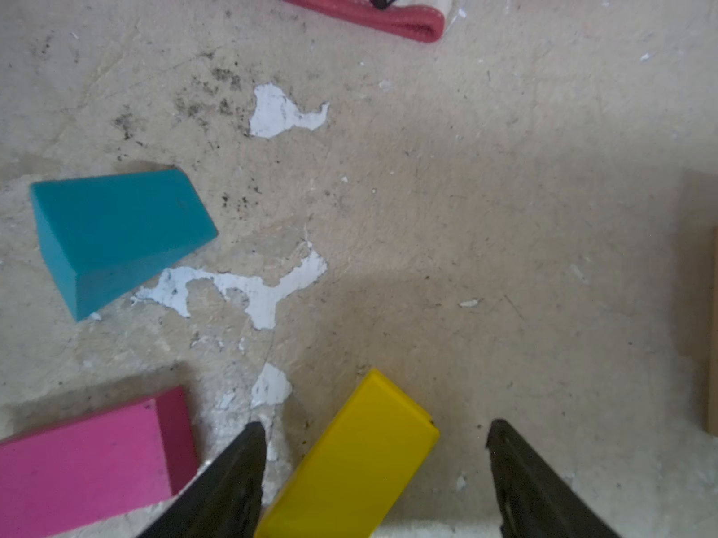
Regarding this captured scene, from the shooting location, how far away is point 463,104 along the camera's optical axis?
0.120 metres

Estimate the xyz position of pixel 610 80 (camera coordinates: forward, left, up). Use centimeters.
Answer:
(11.9, -10.4, 7.3)

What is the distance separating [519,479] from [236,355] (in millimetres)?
96

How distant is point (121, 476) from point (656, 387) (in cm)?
18.4

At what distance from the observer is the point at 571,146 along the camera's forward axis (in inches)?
4.61

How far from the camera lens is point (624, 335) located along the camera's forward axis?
110mm

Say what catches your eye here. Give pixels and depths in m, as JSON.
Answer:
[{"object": "magenta block", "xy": [67, 461], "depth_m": 0.097}, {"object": "yellow bar", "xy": [355, 470], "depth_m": 0.095}, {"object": "teal block", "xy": [117, 227], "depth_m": 0.098}]

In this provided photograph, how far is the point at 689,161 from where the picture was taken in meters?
0.115

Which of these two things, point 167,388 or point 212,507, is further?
point 167,388

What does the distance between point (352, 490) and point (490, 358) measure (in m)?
0.062

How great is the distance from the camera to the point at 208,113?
122 mm

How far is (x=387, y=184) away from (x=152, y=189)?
0.084 metres

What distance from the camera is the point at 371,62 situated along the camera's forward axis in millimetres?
123

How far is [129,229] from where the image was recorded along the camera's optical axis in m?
0.100

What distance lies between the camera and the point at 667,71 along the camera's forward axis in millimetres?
119

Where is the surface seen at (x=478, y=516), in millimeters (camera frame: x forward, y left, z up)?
(105, -42, -82)

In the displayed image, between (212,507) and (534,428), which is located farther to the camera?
(534,428)
